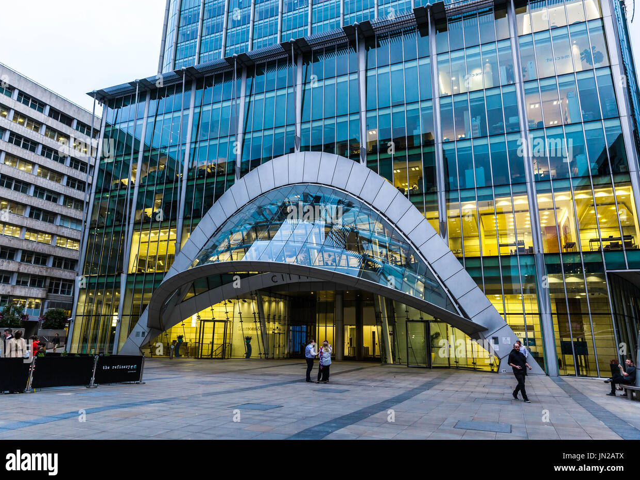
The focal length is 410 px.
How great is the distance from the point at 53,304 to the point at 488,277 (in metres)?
56.7

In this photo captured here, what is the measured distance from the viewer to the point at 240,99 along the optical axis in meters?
33.0

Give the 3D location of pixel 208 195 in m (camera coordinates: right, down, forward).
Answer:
(-8.63, -3.39, 31.65)

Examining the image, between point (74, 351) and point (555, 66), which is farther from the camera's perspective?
point (74, 351)

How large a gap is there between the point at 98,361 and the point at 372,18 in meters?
42.8

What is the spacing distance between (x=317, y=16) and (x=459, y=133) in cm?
3036

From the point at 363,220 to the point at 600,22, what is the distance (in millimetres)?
18010

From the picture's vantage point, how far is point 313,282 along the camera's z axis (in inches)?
1252

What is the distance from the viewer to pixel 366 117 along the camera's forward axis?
28.0 m

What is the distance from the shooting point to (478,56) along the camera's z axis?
1040 inches

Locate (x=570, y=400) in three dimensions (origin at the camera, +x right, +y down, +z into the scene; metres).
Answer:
(7.51, 4.83, 12.47)

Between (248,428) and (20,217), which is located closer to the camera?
(248,428)

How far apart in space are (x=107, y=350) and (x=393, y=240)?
2328 centimetres

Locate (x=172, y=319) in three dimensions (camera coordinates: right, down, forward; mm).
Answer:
(-11103, 5939, 30784)

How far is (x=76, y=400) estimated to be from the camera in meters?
10.7

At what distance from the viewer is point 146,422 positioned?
25.6 ft

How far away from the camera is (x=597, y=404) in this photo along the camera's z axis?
11909 millimetres

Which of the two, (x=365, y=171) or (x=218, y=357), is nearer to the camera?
(x=365, y=171)

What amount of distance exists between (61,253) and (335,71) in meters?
49.1
